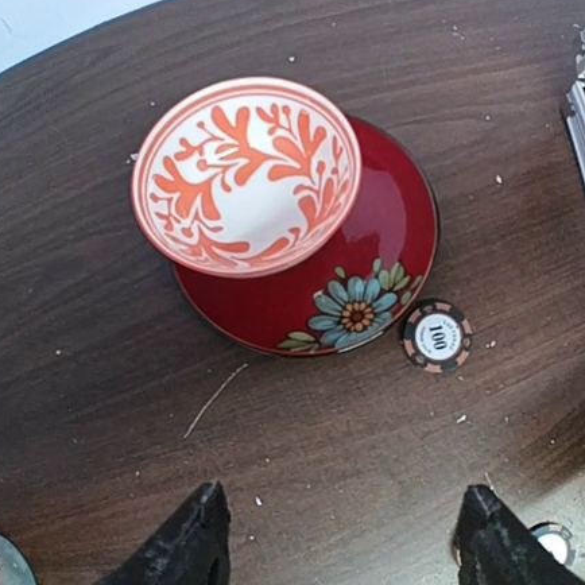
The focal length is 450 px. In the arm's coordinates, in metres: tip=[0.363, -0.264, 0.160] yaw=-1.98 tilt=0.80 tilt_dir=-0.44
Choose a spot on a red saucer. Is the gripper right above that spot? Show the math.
Red saucer: at (328, 305)
Spot straight below the gripper: (334, 471)
Gap right in the picture ≈ -0.004 m
Gap up in the picture ≈ 0.091 m
Picture right, in the arm's axes = (cos(yaw), sin(yaw)) = (cos(-1.98), sin(-1.98)) = (-0.398, -0.917)
Picture up, in the arm's axes = (-sin(yaw), cos(yaw)) = (0.917, -0.398)
Move = gap right × picture right + gap up × picture up = -0.004 × (-0.398, -0.917) + 0.091 × (0.917, -0.398) = (0.085, -0.033) m
Goal = tip + move = (0.363, -0.264) + (0.085, -0.033) = (0.448, -0.297) m
Distance to move = √(0.085² + (-0.033)²) = 0.091 m
Lined up (within 0.02 m)? 0.091 ≥ 0.02, so no
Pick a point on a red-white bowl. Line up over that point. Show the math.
Red-white bowl: at (247, 177)
Spot straight below the gripper: (334, 471)
Gap right in the picture ≈ -0.052 m
Gap up in the picture ≈ 0.164 m
Picture right, in the arm's axes = (cos(yaw), sin(yaw)) = (cos(-1.98), sin(-1.98)) = (-0.398, -0.917)
Picture up, in the arm's axes = (-sin(yaw), cos(yaw)) = (0.917, -0.398)
Move = gap right × picture right + gap up × picture up = -0.052 × (-0.398, -0.917) + 0.164 × (0.917, -0.398) = (0.171, -0.018) m
Goal = tip + move = (0.363, -0.264) + (0.171, -0.018) = (0.534, -0.282) m
Distance to move = √(0.171² + (-0.018)²) = 0.172 m
Lined up before moving (within 0.02 m)? 0.172 ≥ 0.02, so no
